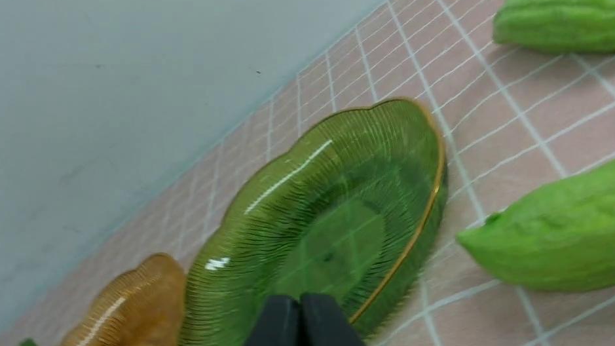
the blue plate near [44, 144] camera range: blue plate not found
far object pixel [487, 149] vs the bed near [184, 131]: bed not visible
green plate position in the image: [372, 154]
